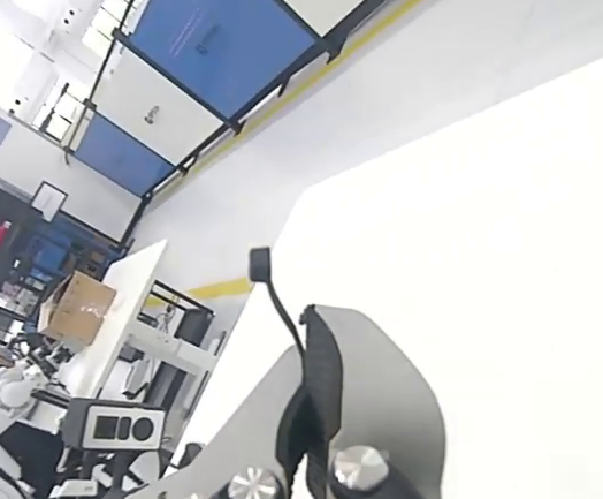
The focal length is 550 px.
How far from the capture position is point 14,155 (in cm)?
530.0

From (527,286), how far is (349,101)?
95.60 inches

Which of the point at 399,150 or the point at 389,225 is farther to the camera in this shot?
the point at 399,150

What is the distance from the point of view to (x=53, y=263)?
473.8 centimetres

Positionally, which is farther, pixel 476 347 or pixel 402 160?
pixel 402 160

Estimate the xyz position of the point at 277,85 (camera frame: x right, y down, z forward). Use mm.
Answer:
(-118, -1029, 3729)

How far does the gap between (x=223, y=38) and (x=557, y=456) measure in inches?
142.26

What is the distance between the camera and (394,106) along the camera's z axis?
7.414ft

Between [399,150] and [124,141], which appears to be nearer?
[399,150]

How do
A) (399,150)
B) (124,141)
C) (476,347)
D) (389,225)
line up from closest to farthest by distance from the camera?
(476,347)
(389,225)
(399,150)
(124,141)

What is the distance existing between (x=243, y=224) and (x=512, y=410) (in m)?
2.750

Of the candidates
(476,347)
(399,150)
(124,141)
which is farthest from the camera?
(124,141)

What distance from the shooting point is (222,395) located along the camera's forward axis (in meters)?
0.674

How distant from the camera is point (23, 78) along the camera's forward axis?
19.544 ft

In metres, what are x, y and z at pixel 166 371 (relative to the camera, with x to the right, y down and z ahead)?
(-0.646, 0.621, 2.523)

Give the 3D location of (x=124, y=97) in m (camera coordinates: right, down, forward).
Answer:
(-1.342, -1.124, 4.409)

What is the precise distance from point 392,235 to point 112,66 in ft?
13.459

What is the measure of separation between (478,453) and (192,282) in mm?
3016

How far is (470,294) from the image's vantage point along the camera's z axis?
1.367 feet

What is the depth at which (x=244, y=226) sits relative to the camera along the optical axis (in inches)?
117.42

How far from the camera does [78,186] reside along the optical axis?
5466 mm

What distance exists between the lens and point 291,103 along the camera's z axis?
134.87 inches

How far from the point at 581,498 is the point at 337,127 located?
2.484 meters
